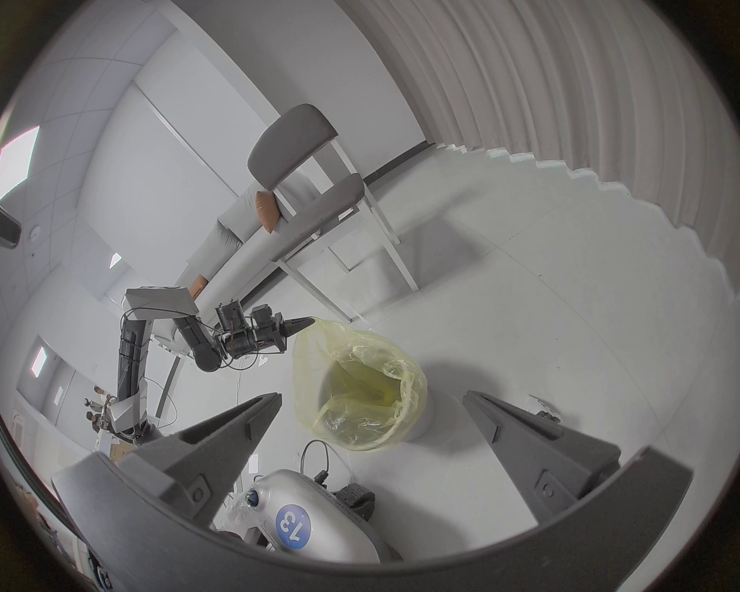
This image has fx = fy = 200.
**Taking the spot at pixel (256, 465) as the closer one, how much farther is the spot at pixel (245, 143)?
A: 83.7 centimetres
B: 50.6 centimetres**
A

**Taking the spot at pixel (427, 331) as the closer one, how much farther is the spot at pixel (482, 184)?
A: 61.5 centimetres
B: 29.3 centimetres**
B

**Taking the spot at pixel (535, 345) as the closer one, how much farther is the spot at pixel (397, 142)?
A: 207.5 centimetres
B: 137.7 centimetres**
B

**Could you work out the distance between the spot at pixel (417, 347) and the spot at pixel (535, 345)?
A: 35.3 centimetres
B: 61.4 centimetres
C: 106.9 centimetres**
A

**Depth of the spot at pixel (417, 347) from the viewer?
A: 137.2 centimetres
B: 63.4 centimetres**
B

